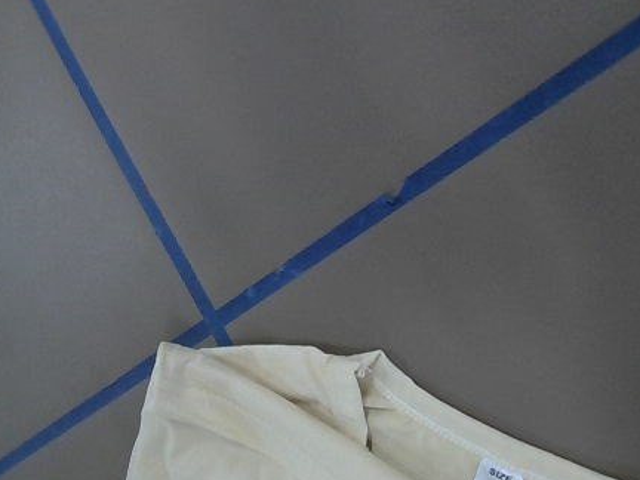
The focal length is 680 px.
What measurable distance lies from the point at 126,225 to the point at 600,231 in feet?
0.843

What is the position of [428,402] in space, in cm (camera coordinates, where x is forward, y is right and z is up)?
(31.4, 5.0, -7.5)

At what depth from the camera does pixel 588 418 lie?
11.14 inches

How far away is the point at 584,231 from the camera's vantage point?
0.275 metres

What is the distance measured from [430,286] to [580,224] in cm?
7.0

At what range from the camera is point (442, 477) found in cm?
31.4

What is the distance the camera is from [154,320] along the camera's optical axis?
39.5cm

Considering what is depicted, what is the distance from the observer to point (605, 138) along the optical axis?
0.267 metres

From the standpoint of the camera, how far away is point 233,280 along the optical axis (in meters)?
0.363

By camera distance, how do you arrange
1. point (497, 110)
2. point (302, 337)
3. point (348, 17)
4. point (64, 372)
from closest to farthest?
point (497, 110) → point (348, 17) → point (302, 337) → point (64, 372)

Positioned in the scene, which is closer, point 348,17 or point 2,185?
point 348,17

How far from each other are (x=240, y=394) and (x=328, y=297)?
0.244 feet

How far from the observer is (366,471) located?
13.07 inches

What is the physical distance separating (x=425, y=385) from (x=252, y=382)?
3.69 inches

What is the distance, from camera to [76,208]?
41.8 centimetres

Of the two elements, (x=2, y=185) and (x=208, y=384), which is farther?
(x=2, y=185)

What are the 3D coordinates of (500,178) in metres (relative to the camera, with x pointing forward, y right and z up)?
(0.289, 0.076, 0.026)

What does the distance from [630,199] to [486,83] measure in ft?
0.243

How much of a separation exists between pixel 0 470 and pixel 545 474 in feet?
1.266

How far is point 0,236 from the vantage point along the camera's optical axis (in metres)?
0.458

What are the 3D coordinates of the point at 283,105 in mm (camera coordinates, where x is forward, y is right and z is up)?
(338, -18, 65)

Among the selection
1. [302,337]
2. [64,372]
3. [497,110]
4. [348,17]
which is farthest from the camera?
[64,372]

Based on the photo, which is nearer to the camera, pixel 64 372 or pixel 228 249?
pixel 228 249
